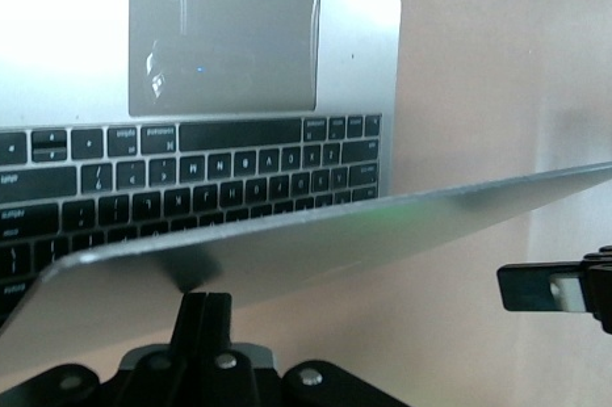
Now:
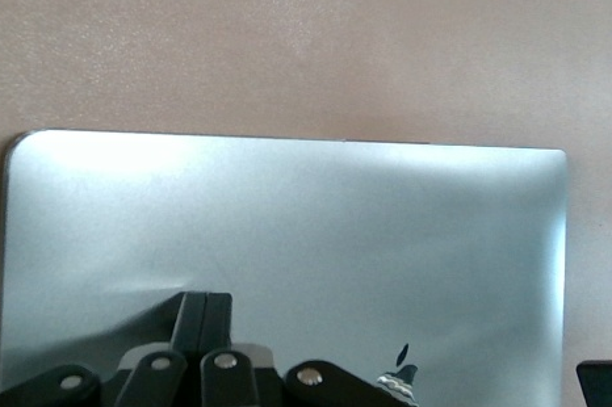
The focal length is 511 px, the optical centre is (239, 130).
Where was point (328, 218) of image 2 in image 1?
[183, 9]
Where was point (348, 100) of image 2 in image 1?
out of view
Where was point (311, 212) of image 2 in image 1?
[168, 2]
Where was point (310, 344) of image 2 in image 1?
[170, 94]
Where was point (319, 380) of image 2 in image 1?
on the gripper
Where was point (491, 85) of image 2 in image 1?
out of view
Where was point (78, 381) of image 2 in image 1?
on the gripper
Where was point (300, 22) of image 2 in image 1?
out of view
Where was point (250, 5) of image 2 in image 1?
out of view
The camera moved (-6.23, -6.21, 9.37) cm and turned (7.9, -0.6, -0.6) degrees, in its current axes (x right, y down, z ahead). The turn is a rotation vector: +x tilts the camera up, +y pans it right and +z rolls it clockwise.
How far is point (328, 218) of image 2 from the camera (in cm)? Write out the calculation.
Same point in image 1: (183, 9)
Lens distortion: small
Without the rotation = (183, 9) rotated by (-7.9, 0.6, 0.6) degrees = (190, 81)
Disparity in x = 190 - 328 = -138 px
Pixels from centre = 190 - 239 = -49 px
Depth = (focal length * move right - pixels from centre * move ahead) / disparity = (511 * (-6.23) - (-49) * 9.37) / (-138) = (-3183.53 - (-459.13)) / (-138) = -2724.4 / (-138) = 19.7 cm
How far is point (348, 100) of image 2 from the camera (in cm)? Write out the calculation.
Same point in image 1: out of view, so can't triangulate
Estimated depth ≈ 21.0 cm
